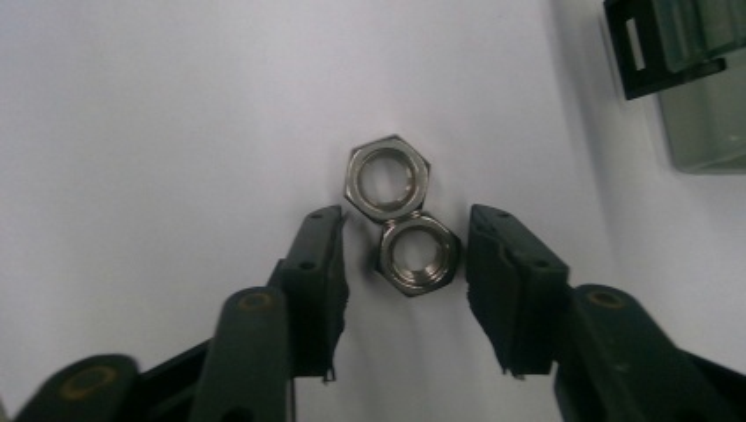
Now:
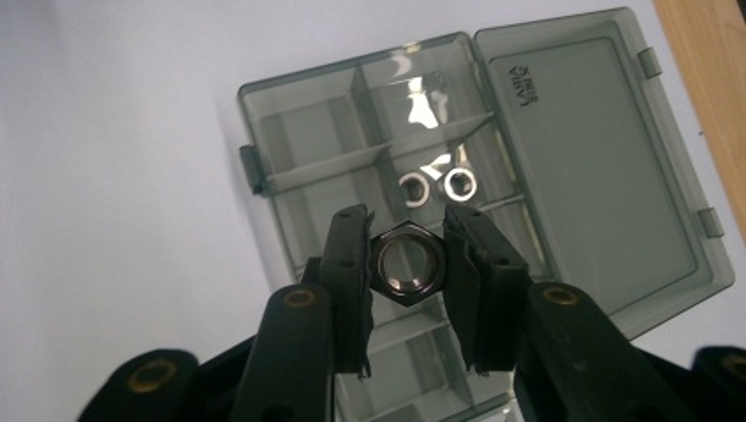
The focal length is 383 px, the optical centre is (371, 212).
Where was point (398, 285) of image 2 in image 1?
moved
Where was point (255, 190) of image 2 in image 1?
out of view
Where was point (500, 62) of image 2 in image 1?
out of view
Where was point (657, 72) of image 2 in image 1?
out of view
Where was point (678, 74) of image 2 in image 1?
out of view
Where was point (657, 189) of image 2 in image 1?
out of view
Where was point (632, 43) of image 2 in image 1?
out of view
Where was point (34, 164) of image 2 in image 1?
out of view
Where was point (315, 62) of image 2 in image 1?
out of view
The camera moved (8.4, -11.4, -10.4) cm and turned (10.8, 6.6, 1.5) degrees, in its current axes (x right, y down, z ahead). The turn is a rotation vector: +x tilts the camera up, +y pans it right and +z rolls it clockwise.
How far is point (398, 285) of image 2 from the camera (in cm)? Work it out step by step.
Match in image 1: it moved, so can't triangulate
Depth ≈ 9.2 cm
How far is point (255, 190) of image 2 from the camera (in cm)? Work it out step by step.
Match in image 1: out of view, so can't triangulate
Depth ≈ 19.9 cm
